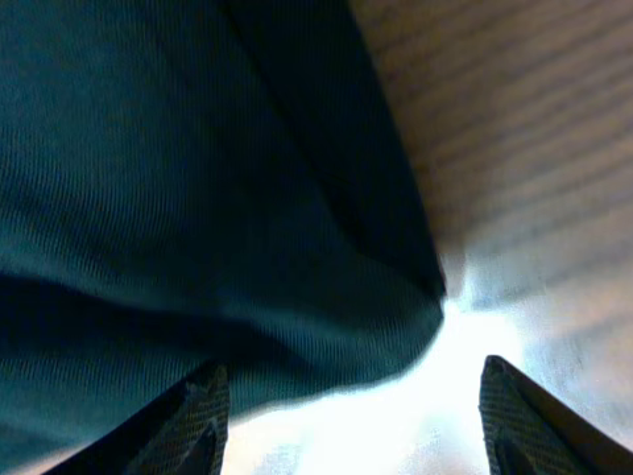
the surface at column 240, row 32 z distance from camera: 87 mm
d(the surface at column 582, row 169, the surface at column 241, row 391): 97 mm
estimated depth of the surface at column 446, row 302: 110 mm
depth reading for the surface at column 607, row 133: 89 mm
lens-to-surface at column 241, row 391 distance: 108 mm
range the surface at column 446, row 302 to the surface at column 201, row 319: 62 mm
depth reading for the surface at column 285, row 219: 97 mm
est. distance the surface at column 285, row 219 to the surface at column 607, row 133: 74 mm
